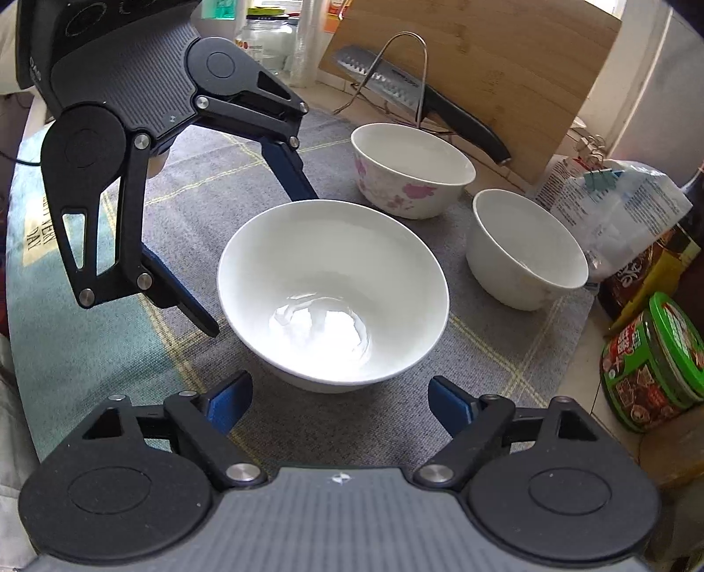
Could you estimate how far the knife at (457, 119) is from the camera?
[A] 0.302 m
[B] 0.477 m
A
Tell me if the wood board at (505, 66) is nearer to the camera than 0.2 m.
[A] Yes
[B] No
B
